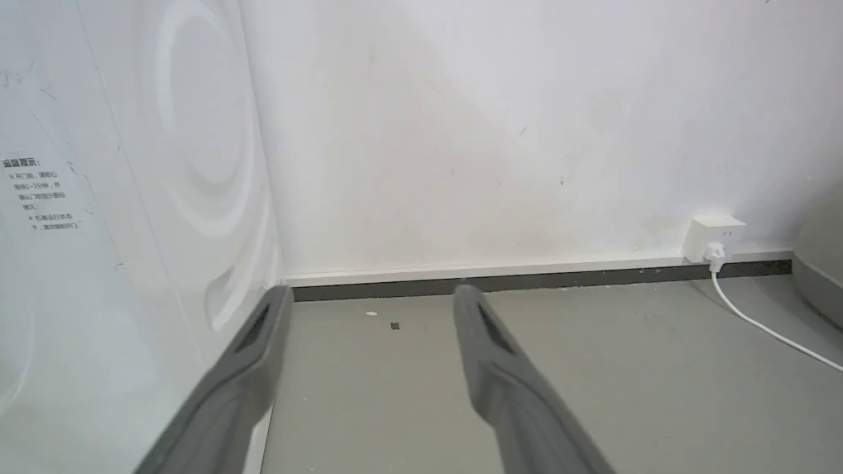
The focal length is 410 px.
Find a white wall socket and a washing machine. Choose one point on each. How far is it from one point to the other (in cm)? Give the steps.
White wall socket: at (714, 227), depth ≈ 81.8 cm
Washing machine: at (59, 260), depth ≈ 26.6 cm
Offset in the image plane ≈ 92.7 cm
Depth offset = 81.8 − 26.6 = 55.2 cm
Distance = √(offset in the image plane² + depth offset²) = √(92.7² + 55.2²) = 107.9 cm
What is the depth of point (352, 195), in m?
0.793
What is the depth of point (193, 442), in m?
0.068
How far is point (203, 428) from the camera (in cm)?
7.0
